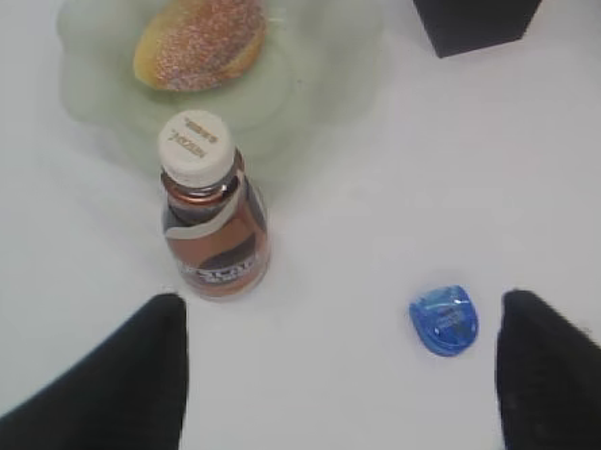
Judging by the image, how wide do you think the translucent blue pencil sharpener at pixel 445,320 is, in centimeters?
approximately 3.7 centimeters
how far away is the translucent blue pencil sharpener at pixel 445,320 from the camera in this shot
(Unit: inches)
approximately 15.8 inches
